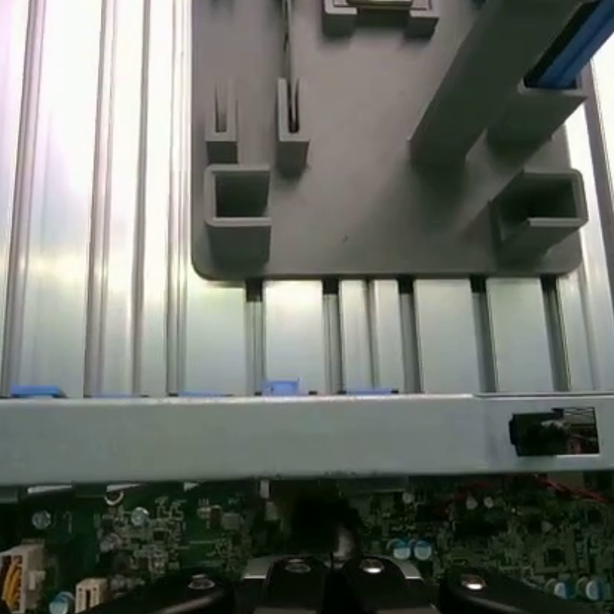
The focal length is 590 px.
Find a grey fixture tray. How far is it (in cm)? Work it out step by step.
Position in the image: (354, 202)
Edges: (194, 130), (555, 130)
Size in the image = 555 - 194 = 361 px
True size ≈ 19.6 cm
Distance from the camera = focal length * true size / size in the image = 590 * 19.6 / 361 = 32.0 cm
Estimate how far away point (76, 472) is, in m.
0.114
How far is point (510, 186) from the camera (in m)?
0.291
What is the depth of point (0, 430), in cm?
11.4
